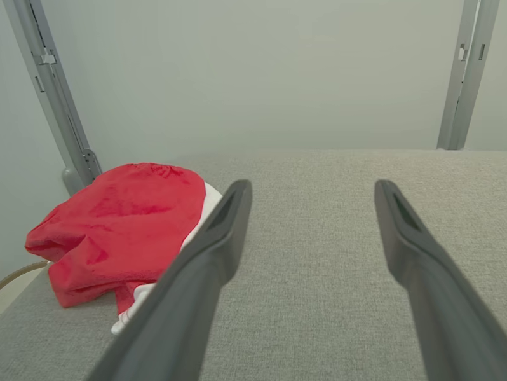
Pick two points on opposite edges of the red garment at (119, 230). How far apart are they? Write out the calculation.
Physical size ≈ 19.1 cm
Opposite edges: (54, 292), (185, 169)
Size in the image = √((185 - 54)² + (292 - 169)²) = 180 px
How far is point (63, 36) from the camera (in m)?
0.715
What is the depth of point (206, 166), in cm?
47.6
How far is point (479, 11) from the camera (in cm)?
65.9
